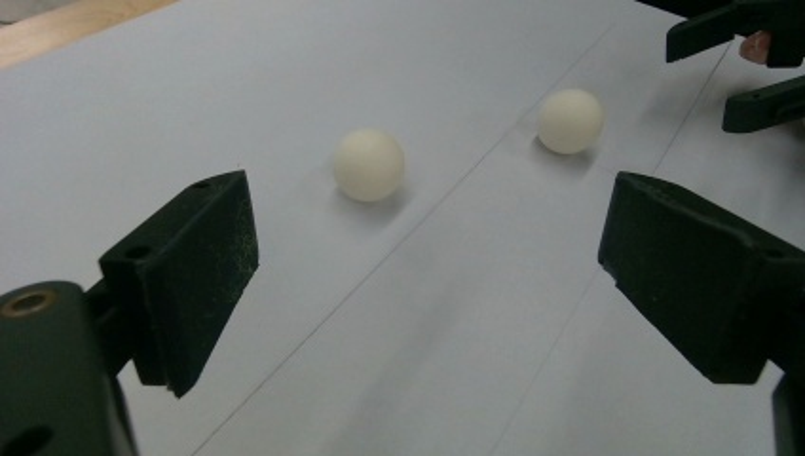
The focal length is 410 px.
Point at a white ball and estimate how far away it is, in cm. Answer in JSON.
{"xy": [572, 111], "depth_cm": 24.4}
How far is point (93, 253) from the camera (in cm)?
20.7
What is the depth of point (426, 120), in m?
0.284
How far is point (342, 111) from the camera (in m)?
0.285
